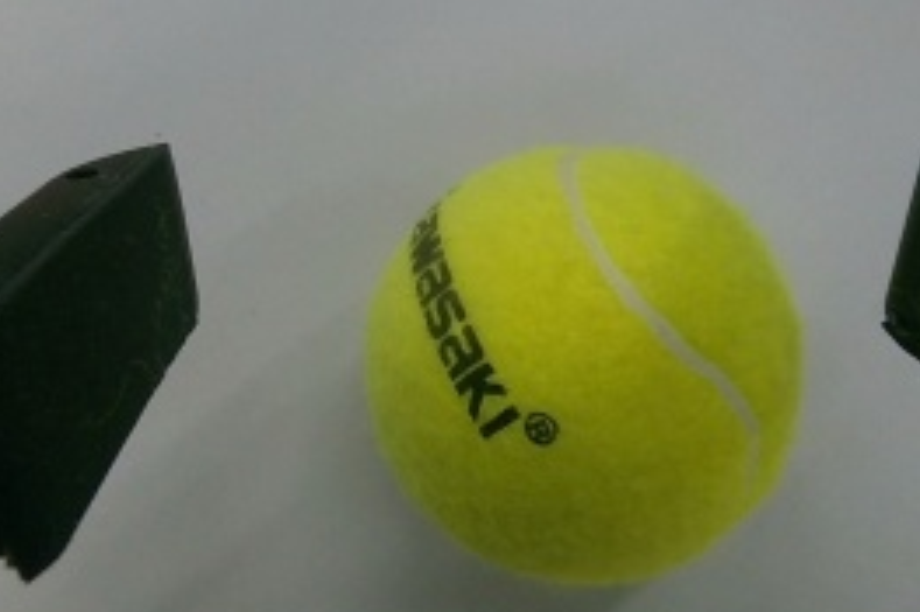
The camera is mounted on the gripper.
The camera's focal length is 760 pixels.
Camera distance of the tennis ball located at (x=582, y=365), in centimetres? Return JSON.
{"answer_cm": 8.8}
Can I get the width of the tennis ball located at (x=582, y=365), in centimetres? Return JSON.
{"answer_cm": 5.8}
